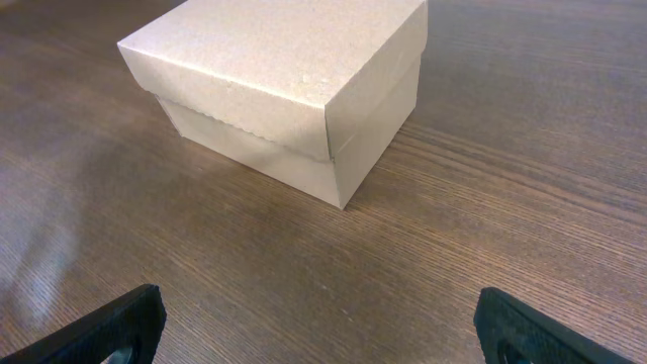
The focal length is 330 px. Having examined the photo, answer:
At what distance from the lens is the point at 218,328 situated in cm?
20.9

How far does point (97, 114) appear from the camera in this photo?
0.381 metres

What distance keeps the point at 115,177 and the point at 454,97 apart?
0.331 meters

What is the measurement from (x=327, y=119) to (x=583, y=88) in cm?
26.8

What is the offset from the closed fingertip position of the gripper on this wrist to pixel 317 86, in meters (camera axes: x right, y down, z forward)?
(-0.001, -0.087, 0.087)

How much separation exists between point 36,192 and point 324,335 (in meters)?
0.310

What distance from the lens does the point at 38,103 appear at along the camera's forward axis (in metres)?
0.418

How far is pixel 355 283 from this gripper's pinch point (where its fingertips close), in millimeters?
125

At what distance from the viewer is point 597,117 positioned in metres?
0.271

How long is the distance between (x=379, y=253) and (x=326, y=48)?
0.139m

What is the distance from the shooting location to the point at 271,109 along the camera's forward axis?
196 mm

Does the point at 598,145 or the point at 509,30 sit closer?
the point at 598,145

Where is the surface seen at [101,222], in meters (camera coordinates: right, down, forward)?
(-0.187, 0.036, 0.277)

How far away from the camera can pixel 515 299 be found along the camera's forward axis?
8.2cm

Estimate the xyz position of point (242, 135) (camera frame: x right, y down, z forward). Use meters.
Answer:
(-0.062, -0.035, 0.258)

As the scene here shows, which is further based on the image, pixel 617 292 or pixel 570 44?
pixel 570 44

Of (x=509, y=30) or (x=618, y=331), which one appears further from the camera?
(x=509, y=30)

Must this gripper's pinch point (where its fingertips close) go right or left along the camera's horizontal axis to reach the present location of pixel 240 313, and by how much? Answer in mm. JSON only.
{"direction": "left", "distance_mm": 52}

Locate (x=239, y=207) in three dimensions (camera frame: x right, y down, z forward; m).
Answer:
(-0.066, 0.022, 0.267)

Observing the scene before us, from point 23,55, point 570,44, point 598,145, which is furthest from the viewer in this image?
point 23,55

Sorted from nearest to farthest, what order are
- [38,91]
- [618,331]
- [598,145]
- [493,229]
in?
[618,331] < [493,229] < [598,145] < [38,91]

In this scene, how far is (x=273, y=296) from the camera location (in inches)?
8.52

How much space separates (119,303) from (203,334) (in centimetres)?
14.9

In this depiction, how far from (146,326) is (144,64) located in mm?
227

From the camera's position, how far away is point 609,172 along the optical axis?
23.8 centimetres

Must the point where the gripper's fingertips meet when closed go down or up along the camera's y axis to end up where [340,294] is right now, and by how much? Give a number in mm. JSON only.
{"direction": "down", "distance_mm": 38}

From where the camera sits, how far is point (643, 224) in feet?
0.690
